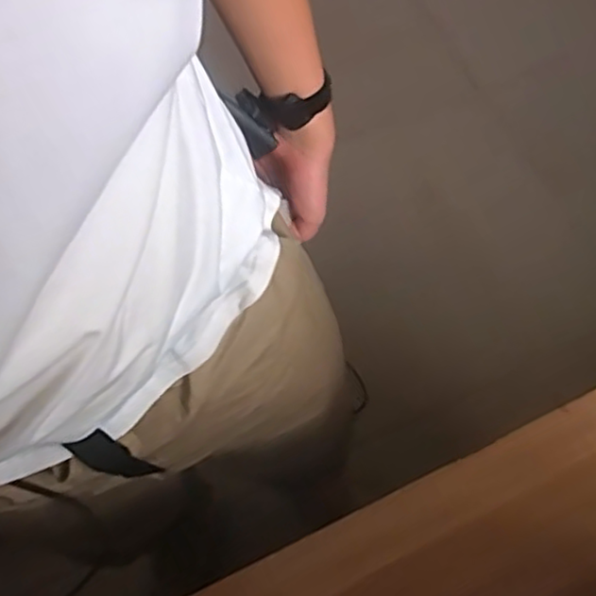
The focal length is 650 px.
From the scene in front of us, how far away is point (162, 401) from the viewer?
526 millimetres

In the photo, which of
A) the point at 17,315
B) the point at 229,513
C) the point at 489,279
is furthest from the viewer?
the point at 489,279

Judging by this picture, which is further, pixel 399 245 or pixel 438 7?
pixel 438 7

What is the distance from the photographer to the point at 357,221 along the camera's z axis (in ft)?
5.951

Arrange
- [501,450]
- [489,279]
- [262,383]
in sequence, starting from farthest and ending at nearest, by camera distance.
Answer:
1. [489,279]
2. [501,450]
3. [262,383]

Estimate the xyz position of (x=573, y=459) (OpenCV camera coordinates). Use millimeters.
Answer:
(274, 160, 619)

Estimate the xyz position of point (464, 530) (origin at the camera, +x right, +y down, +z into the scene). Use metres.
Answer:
(0.174, 0.239, 0.668)

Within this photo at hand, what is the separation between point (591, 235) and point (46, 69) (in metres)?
1.483

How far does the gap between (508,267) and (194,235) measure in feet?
4.359

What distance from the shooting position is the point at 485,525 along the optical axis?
25.98 inches

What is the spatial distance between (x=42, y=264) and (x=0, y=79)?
8.9 cm

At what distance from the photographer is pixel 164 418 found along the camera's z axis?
0.531 metres

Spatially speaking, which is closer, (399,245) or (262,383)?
(262,383)

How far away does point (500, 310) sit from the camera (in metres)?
1.559

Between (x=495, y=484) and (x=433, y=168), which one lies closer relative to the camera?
(x=495, y=484)

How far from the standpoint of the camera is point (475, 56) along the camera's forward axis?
1.970m

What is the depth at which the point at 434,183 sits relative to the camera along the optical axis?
1787 mm

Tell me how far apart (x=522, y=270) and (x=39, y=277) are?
143.3 cm

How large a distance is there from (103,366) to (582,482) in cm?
46.6

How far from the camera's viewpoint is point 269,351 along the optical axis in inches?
22.01

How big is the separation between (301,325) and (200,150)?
9.75 inches

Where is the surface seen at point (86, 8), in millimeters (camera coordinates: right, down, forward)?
(-71, -99, 231)

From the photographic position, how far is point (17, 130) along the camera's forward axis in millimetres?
243
